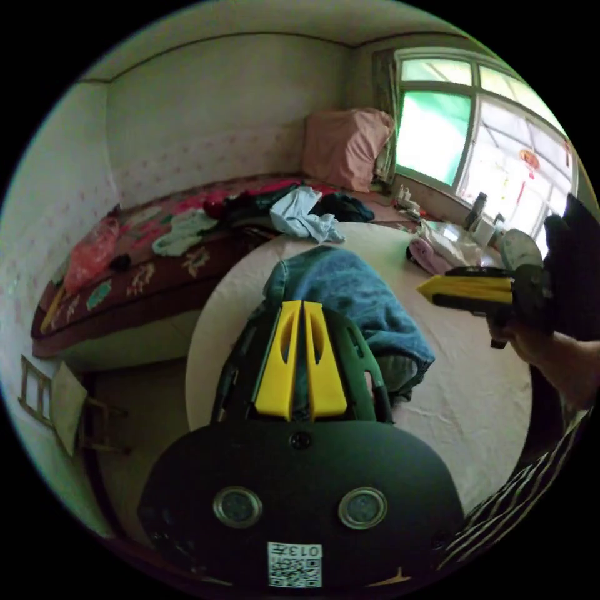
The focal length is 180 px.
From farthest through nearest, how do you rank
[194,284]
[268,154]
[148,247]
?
[268,154], [148,247], [194,284]

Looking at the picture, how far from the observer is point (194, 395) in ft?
0.818

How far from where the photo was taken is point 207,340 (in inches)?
12.59

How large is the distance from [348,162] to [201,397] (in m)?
1.864

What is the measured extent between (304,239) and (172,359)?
0.987m

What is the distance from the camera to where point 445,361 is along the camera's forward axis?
296mm

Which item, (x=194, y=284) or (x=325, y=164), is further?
(x=325, y=164)

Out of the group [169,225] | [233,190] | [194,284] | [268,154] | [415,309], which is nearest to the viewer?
[415,309]

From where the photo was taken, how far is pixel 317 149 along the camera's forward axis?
59.95 inches

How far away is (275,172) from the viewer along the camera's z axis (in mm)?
1947

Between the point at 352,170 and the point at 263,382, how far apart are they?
72.02 inches

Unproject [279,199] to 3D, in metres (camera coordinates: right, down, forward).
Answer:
(-0.085, -0.398, 0.592)

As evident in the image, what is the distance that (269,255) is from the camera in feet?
1.660

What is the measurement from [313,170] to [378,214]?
129.2 cm

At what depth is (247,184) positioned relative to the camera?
1501mm

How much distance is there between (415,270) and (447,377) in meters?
0.357

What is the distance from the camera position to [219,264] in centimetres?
57.6

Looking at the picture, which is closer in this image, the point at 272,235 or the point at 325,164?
the point at 272,235

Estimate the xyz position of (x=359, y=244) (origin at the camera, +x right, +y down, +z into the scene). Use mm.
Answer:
(202, -213, 575)

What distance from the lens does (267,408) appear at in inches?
2.38

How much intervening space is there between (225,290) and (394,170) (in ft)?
6.418

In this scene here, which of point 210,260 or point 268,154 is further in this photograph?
point 268,154

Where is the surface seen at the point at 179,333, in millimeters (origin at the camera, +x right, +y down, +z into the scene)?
(-572, 133, 694)
